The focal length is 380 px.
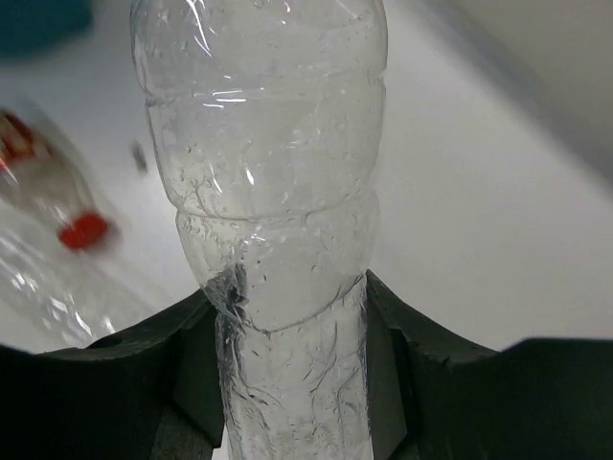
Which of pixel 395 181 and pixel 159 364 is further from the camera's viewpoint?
pixel 395 181

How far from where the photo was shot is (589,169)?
1.295 feet

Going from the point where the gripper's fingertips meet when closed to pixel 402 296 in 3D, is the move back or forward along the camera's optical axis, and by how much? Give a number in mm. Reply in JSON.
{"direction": "forward", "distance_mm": 220}

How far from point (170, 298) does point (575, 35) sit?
0.458 m

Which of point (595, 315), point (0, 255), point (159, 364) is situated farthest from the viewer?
point (595, 315)

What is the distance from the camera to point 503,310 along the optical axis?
372mm

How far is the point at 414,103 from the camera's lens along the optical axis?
0.392m

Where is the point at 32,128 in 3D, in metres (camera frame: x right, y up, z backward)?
(-0.271, 0.094, -0.355)

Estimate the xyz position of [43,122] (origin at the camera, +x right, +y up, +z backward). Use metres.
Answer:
(-0.270, 0.104, -0.369)

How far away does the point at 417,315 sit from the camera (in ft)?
0.305

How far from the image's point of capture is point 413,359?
0.063m

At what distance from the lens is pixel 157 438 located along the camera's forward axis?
0.071m

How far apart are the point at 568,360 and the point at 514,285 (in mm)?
391

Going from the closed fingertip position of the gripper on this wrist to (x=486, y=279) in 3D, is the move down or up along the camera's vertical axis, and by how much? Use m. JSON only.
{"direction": "down", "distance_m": 0.033}

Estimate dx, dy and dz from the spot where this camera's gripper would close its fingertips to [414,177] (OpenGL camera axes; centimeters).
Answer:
(10.7, 7.0, -23.4)

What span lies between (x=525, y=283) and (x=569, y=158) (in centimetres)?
14.3

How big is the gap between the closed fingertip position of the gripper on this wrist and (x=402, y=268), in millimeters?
242

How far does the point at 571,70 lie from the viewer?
1.258ft

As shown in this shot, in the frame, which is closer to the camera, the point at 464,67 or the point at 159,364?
the point at 159,364

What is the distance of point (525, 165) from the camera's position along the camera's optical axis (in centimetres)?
39.1

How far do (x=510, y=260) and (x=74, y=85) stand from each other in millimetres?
475

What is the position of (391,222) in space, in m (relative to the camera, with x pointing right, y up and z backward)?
(0.076, 0.004, -0.377)

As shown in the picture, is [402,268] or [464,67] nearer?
[402,268]

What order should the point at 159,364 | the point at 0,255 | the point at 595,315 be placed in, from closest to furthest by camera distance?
the point at 159,364
the point at 0,255
the point at 595,315

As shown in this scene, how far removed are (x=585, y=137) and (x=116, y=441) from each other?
0.487m

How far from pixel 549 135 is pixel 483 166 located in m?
0.083

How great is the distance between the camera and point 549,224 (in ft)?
1.264
